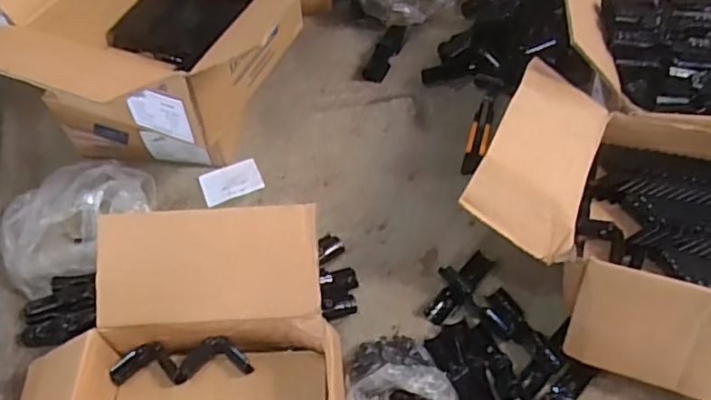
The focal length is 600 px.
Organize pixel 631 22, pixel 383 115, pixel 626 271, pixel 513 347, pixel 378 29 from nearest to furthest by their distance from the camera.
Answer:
pixel 626 271, pixel 513 347, pixel 631 22, pixel 383 115, pixel 378 29

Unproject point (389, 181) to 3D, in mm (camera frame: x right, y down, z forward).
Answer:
(56, -30, 988)

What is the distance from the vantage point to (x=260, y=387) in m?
0.742

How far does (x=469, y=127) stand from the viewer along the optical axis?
104.6 cm

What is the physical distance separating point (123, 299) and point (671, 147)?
77.2 centimetres

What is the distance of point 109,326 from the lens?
71.2 centimetres

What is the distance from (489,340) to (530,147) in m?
0.261

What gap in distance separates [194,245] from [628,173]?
62.7cm

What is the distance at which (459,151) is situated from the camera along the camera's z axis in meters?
1.013

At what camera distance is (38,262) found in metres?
0.853

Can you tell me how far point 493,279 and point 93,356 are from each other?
1.747 ft

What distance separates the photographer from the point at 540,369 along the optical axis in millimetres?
775

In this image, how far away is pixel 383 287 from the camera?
87.4 cm

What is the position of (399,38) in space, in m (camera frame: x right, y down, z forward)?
(0.087, -0.322, 1.202)

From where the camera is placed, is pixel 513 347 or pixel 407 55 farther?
pixel 407 55

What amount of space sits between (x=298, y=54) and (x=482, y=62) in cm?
38.0

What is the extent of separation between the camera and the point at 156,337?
738 mm

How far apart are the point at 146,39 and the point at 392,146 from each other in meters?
0.463

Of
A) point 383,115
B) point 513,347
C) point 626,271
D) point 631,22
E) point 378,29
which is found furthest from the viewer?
point 378,29

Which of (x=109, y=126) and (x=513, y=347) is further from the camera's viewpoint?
(x=109, y=126)

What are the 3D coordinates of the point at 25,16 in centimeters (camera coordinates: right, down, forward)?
(-48.5, -27.0, 88.8)

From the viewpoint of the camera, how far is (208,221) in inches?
28.97
